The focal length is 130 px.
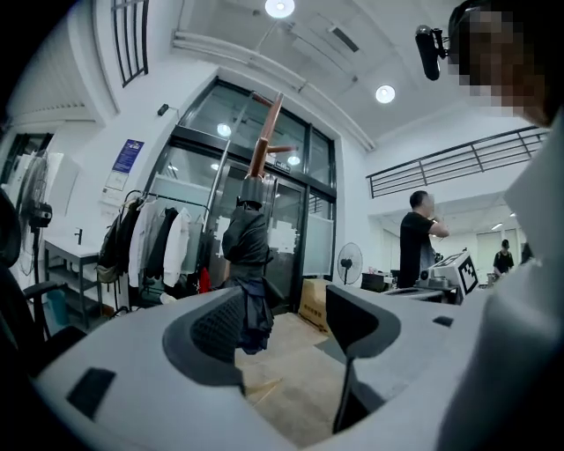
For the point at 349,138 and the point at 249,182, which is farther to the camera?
the point at 349,138

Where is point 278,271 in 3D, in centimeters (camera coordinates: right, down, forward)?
(-7.6, 78.2, 210.8)

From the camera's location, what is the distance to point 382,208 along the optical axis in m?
3.22

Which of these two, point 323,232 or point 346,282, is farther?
point 323,232

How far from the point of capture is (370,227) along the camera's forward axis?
3.51 meters

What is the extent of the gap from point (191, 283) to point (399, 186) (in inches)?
186.30

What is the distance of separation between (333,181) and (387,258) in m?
3.67

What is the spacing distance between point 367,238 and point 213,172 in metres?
3.94

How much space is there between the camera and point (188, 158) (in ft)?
5.40

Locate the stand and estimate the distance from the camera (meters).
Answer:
(262,141), 0.209 meters

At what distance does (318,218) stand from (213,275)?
7.381 ft

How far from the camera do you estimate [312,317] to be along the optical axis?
1754 mm

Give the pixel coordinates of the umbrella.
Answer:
(247, 247)

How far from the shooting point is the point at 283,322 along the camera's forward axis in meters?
1.75

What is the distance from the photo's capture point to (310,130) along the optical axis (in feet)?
9.78

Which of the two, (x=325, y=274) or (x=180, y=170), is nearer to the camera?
(x=180, y=170)

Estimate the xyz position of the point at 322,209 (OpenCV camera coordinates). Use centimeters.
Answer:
(89.1, -34.7, 299.9)

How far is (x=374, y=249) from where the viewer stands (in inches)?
139.00

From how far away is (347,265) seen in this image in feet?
7.63
